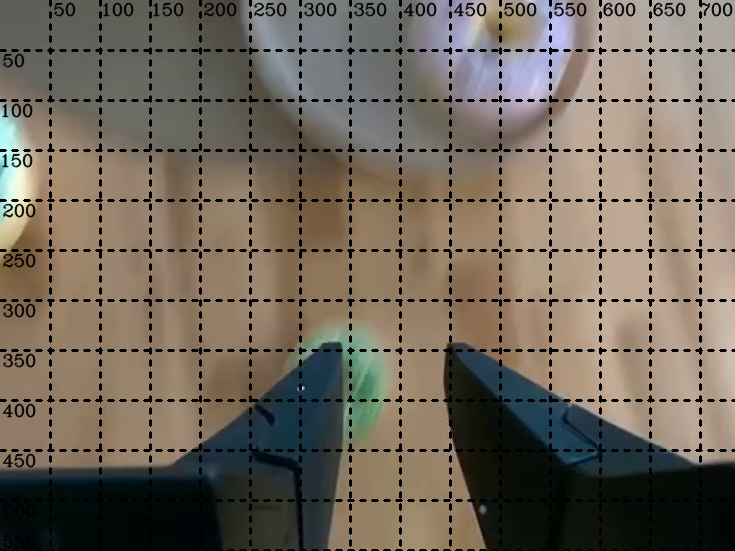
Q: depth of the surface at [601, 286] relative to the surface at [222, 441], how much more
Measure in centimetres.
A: 21.5 cm
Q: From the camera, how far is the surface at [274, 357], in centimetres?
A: 24.0 cm
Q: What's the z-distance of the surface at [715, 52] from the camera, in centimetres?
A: 31.4 cm
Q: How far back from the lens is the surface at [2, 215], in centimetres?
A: 19.9 cm
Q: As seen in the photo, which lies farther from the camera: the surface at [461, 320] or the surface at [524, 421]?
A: The surface at [461, 320]
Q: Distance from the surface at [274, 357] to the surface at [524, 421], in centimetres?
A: 18.4 cm
